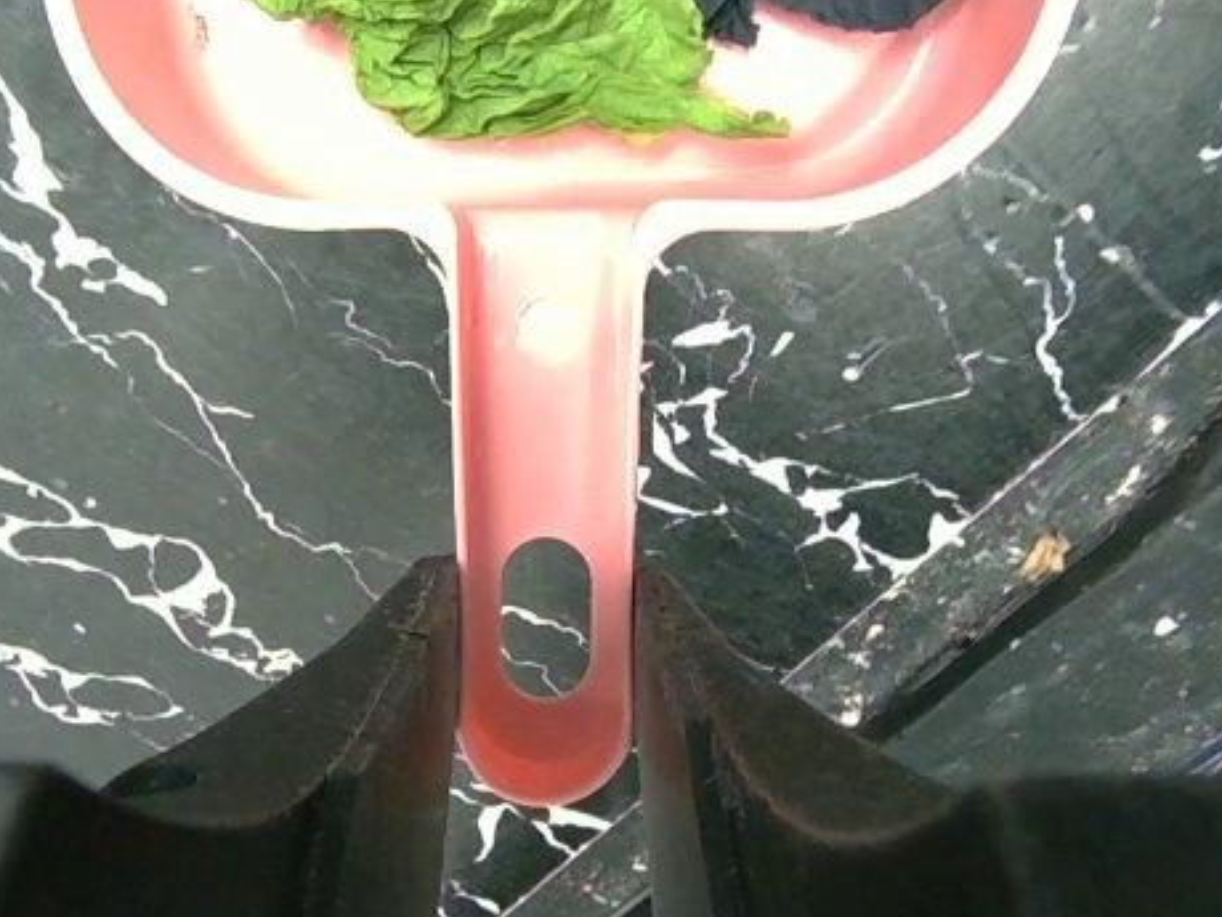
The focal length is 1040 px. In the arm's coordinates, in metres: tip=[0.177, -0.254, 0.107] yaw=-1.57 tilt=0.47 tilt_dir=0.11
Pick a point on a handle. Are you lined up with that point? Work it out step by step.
Handle: at (545, 296)
Going straight down, the gripper lands at: (573, 384)
Offset right in the picture ≈ 0.000 m
Offset up in the picture ≈ 0.043 m
Picture right, in the arm's axes = (cos(yaw), sin(yaw)) = (cos(-1.57), sin(-1.57)) = (0.001, -1.000)
Picture up, in the arm's axes = (-sin(yaw), cos(yaw)) = (1.000, 0.001)
Move = offset right × picture right + offset up × picture up = 0.000 × (0.001, -1.000) + 0.043 × (1.000, 0.001) = (0.043, 0.000) m
Target = tip + move = (0.177, -0.254) + (0.043, 0.000) = (0.220, -0.254) m
Distance to move = √(0.043² + 0.000²) = 0.043 m
Lined up (within 0.02 m)? 0.043 ≥ 0.02, so no
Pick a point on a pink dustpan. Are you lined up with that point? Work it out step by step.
Pink dustpan: at (235, 104)
Going straight down, the gripper lands at: (573, 384)
Offset right in the picture ≈ -0.054 m
Offset up in the picture ≈ 0.063 m
Picture right, in the arm's axes = (cos(yaw), sin(yaw)) = (cos(-1.57), sin(-1.57)) = (0.001, -1.000)
Picture up, in the arm's axes = (-sin(yaw), cos(yaw)) = (1.000, 0.001)
Move = offset right × picture right + offset up × picture up = -0.054 × (0.001, -1.000) + 0.063 × (1.000, 0.001) = (0.063, 0.054) m
Target = tip + move = (0.177, -0.254) + (0.063, 0.054) = (0.240, -0.200) m
Distance to move = √(0.063² + 0.054²) = 0.083 m
Lined up (within 0.02 m)? 0.083 ≥ 0.02, so no
